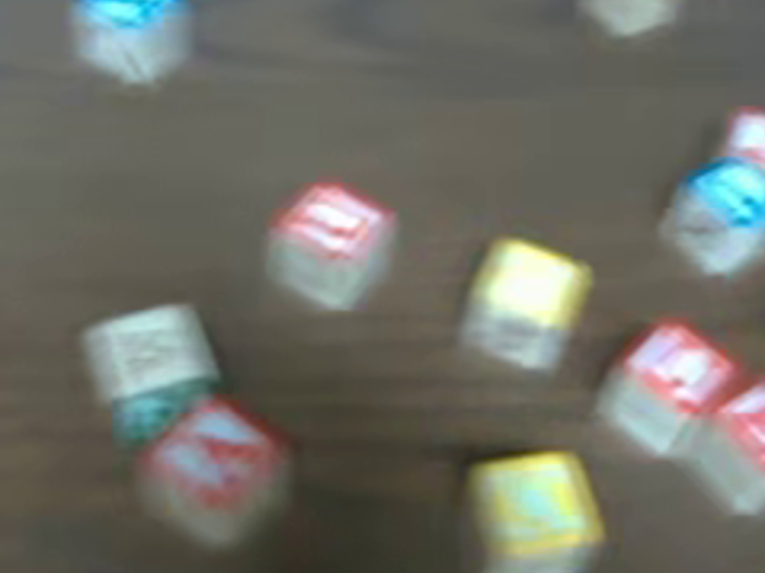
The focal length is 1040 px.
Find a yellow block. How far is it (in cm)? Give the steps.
Location: (536, 500)
Opposite edges: (480, 514), (590, 494)
Size in the image = √((590 − 480)² + (514 − 494)²) = 112 px
Actual size ≈ 3.5 cm
Depth = focal length × actual size ÷ size in the image = 1040 × 3.5 ÷ 112 = 32.5 cm
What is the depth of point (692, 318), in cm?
40.7
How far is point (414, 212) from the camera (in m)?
0.424
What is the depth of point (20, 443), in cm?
34.1
